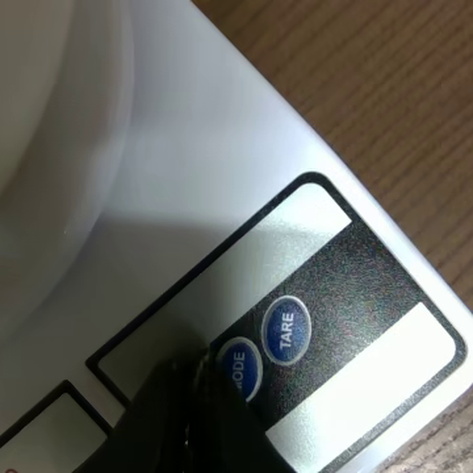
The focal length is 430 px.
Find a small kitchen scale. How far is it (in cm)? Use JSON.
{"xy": [248, 260], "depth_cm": 9.4}
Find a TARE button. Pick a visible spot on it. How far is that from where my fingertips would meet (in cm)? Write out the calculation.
Where the fingertips would meet: pixel (188, 388), depth ≈ 9.5 cm
TARE button: pixel (287, 322), depth ≈ 9.4 cm
Ahead = object depth - fingertip depth = 9.4 - 9.5 = -0.1 cm
Right of the fingertips ≈ 2.2 cm
Down from the fingertips ≈ -1.5 cm
Straight-line distance = √(ahead² + right² + down²) = √((-0.1)² + 2.2² + (-1.5)²) = 2.7 cm
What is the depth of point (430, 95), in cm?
11.4
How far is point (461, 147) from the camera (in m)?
0.112
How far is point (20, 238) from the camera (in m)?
0.094
